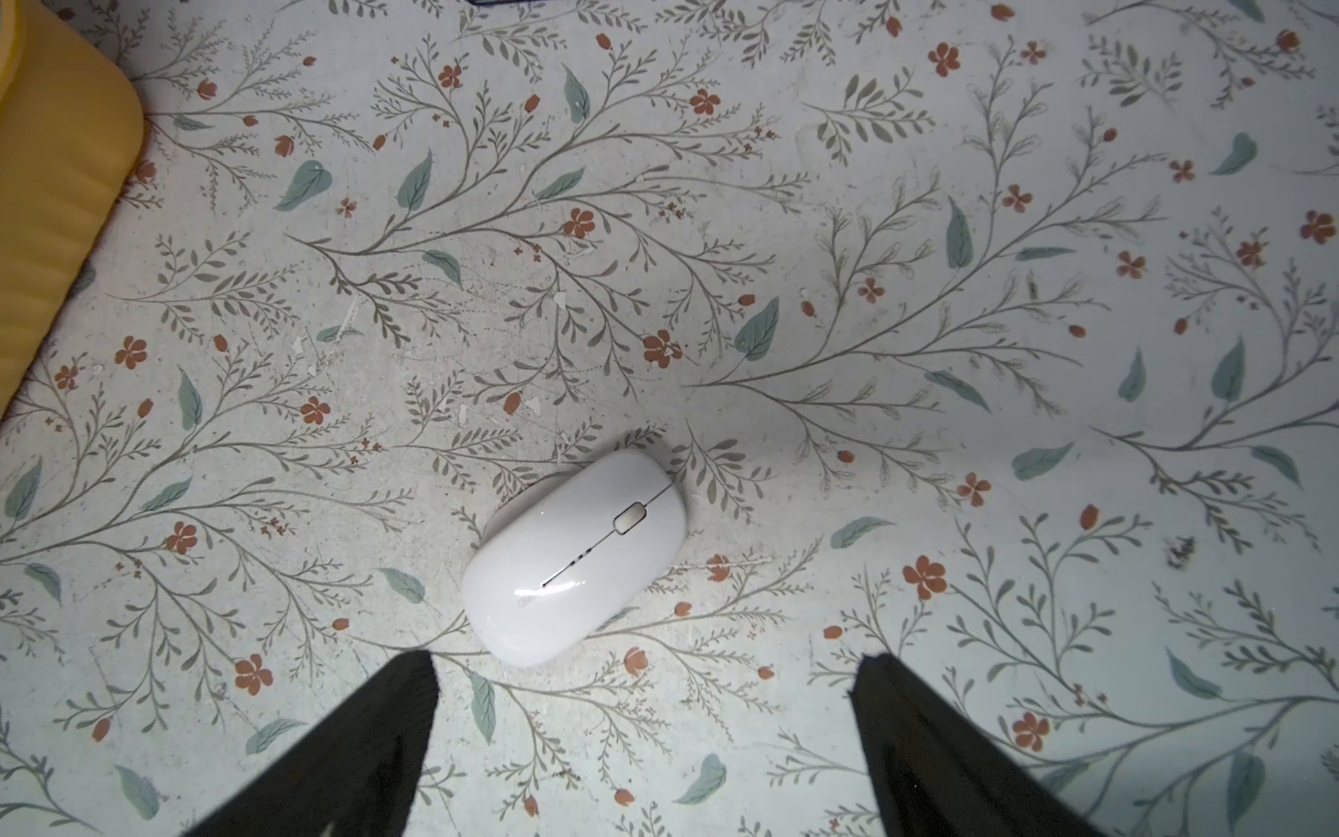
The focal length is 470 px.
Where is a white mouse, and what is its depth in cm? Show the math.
Location: (583, 550)
Edge pixels: (476, 634), (671, 484)
Apparent span = √((671 - 476)² + (634 - 484)²) = 246 px
Physical span ≈ 10.7 cm
Depth = focal length · physical span / apparent span = 470 · 10.7 / 246 = 20.4 cm
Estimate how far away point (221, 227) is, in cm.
25.6
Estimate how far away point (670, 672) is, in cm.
22.8
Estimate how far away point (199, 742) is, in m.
0.230
